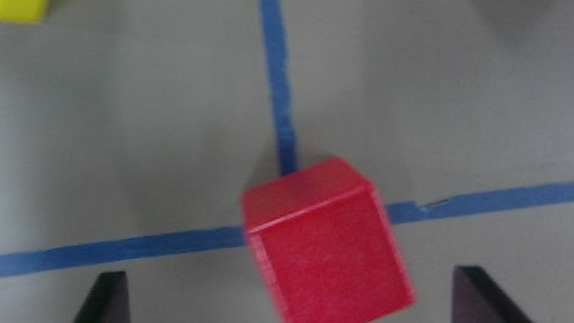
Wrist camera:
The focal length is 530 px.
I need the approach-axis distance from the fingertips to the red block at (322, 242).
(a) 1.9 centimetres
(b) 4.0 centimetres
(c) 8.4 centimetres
b

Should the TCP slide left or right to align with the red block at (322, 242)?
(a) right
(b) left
a

